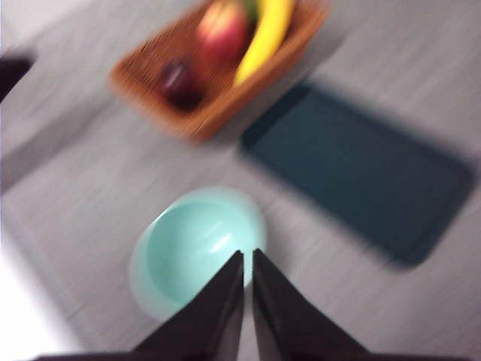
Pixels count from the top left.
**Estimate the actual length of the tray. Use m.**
around 0.272 meters

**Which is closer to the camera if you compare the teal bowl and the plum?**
the teal bowl

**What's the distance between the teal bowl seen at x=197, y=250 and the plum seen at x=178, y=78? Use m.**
around 0.236 meters

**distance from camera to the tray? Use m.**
around 0.417 meters

